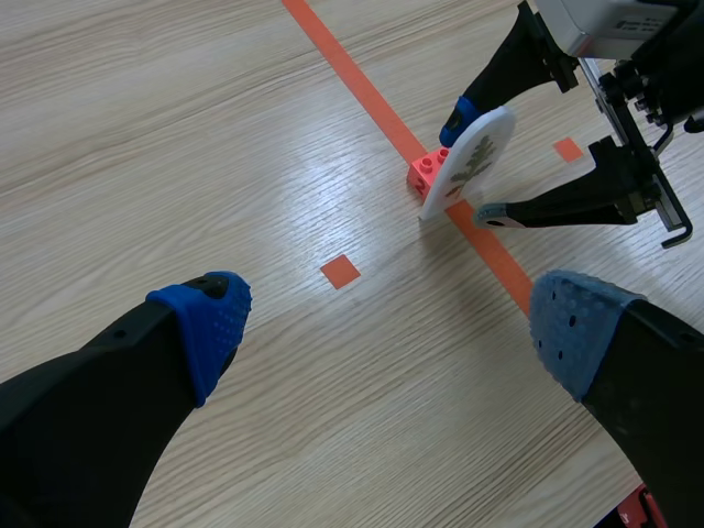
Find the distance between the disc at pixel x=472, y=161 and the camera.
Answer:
0.267 m
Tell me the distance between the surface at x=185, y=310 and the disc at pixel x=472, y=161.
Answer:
0.219 m
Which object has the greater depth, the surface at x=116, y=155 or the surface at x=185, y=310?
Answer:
The surface at x=116, y=155
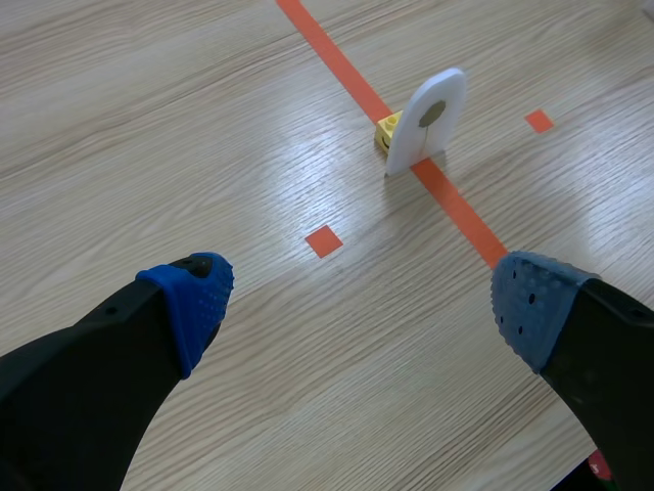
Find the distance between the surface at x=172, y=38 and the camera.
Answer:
0.355 m
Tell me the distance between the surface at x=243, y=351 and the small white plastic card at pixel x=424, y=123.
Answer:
0.194 m
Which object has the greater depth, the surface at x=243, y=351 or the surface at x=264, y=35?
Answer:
The surface at x=264, y=35
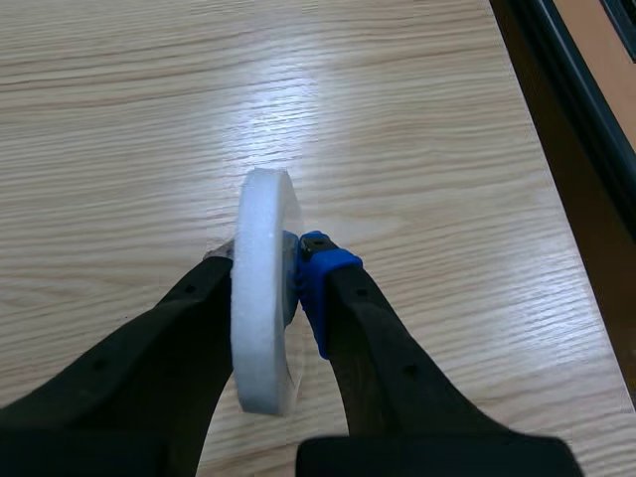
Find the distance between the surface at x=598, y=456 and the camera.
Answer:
0.178 m
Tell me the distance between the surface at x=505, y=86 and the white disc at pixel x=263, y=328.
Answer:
0.207 m
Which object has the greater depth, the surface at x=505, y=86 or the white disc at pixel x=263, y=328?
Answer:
The surface at x=505, y=86
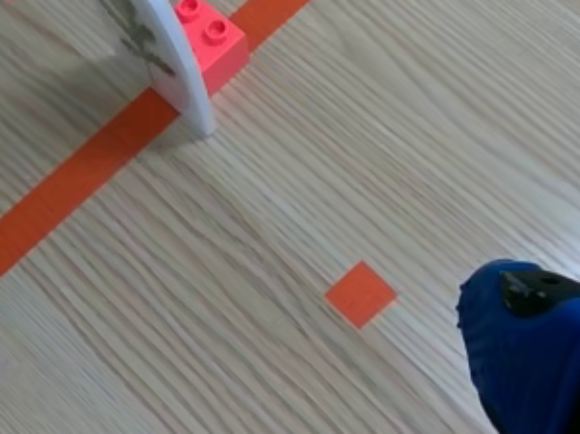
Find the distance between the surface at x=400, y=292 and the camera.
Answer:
0.284 m
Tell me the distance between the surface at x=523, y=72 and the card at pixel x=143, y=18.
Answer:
0.157 m
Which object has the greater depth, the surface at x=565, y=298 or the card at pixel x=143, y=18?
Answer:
The card at pixel x=143, y=18
